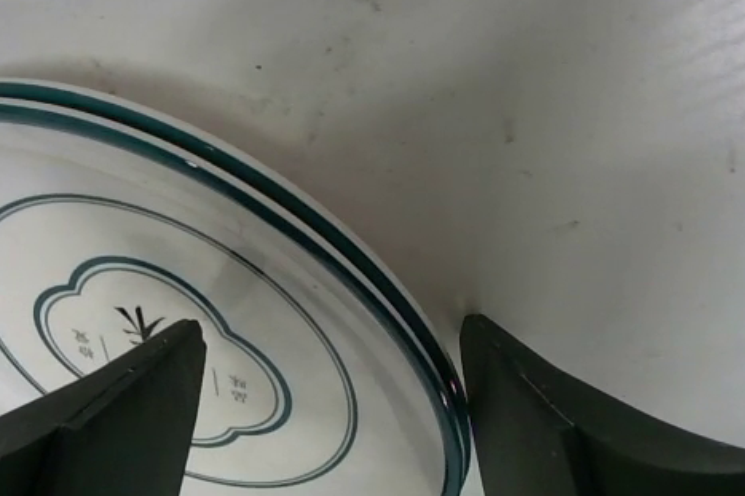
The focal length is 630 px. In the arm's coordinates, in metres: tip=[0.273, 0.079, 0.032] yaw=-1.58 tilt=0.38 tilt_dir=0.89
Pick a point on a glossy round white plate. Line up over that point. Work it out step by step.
Glossy round white plate: at (319, 340)
Spot straight below the gripper: (332, 328)
Offset right in the image ≈ -0.004 m
Offset up in the image ≈ -0.006 m
Image right, in the arm's axes = (cos(yaw), sin(yaw)) = (cos(-1.58), sin(-1.58)) = (-0.009, -1.000)
Image up, in the arm's axes = (-sin(yaw), cos(yaw)) = (1.000, -0.009)
Move = offset right × image right + offset up × image up = -0.004 × (-0.009, -1.000) + (-0.006) × (1.000, -0.009) = (-0.006, 0.004) m
Goal = tip + move = (0.273, 0.079) + (-0.006, 0.004) = (0.267, 0.083) m
Distance to move = √((-0.006)² + 0.004²) = 0.007 m
Lined up before moving (within 0.02 m)? 0.007 < 0.02, so yes
